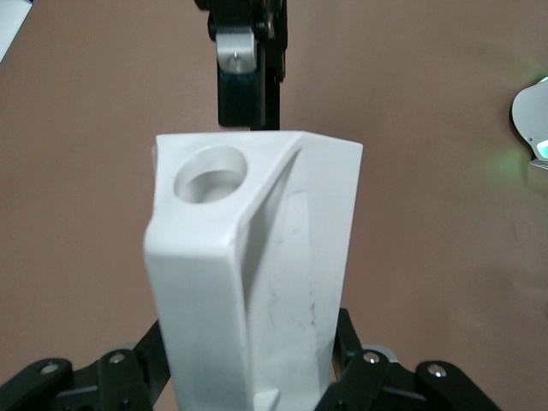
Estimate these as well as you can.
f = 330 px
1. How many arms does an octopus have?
Eight arms
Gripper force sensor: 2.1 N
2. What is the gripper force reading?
2.1 N
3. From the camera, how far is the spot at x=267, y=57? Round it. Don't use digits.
Twenty-four centimetres
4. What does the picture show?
A white, angular object with a round recess in its top sits among black gripper fingers, above a plain brown surface.
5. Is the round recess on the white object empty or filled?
The recess looks empty.
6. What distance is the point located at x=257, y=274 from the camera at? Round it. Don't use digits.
Twelve centimetres
